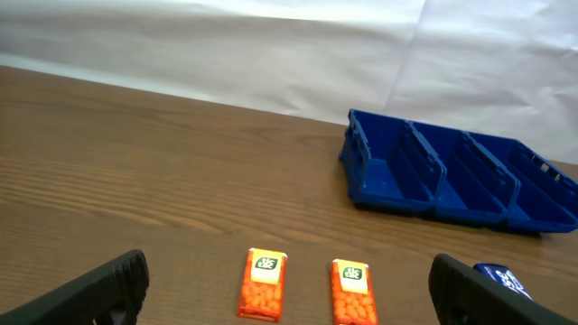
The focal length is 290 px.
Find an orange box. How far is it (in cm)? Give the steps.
Position in the image: (264, 279)
Endpoints: (243, 281), (283, 288)
Size in pixels = sqrt((283 - 243)**2 + (288 - 281)**2) = 41 px
True size ~ 3.7 cm
Depth = focal length * true size / size in pixels = 290 * 3.7 / 41 = 26.2 cm
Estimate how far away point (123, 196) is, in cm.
33.7
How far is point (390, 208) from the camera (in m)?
0.388
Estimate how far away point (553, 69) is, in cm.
55.0
